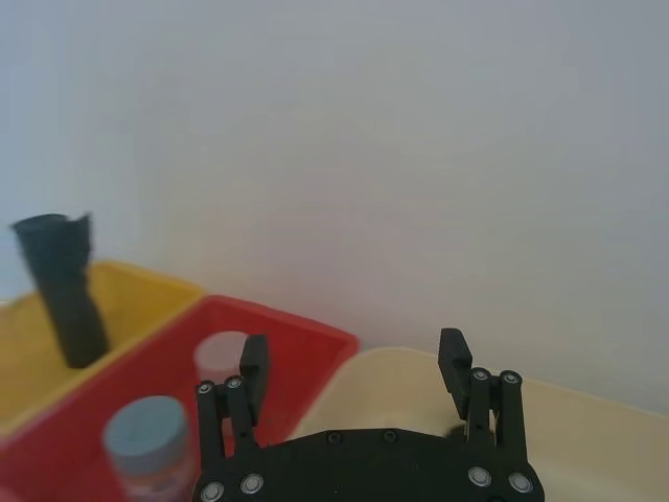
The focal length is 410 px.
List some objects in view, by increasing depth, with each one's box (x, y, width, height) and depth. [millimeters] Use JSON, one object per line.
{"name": "jar with blue lid", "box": [103, 396, 92, 106], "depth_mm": 257}
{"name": "red plastic bin", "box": [0, 296, 359, 206], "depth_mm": 312}
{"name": "white plastic bin", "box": [293, 348, 376, 154], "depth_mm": 319}
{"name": "black plastic tube", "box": [13, 214, 96, 154], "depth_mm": 378}
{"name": "yellow plastic bin", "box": [0, 261, 204, 175], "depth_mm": 490}

